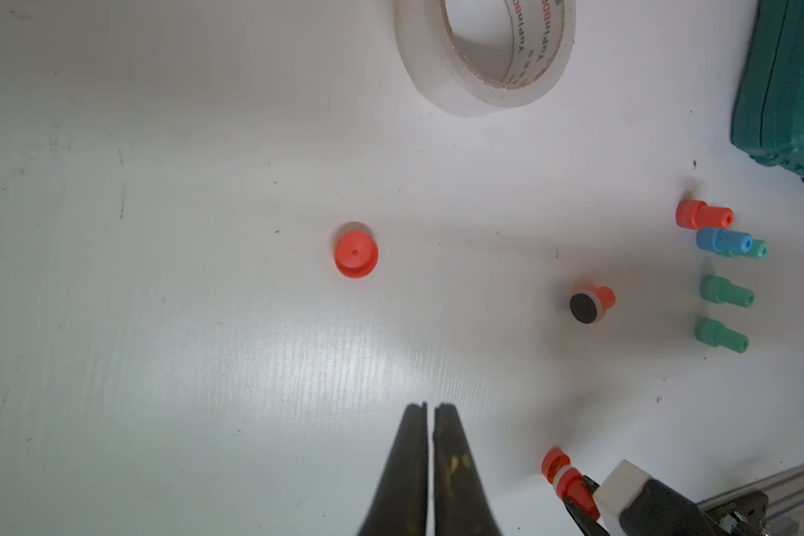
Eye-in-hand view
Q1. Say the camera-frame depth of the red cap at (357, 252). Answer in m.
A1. 0.217 m

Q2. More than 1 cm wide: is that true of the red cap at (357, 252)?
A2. Yes

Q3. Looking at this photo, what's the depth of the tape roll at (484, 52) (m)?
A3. 0.237 m

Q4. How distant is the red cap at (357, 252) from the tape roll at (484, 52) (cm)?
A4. 14.9 cm

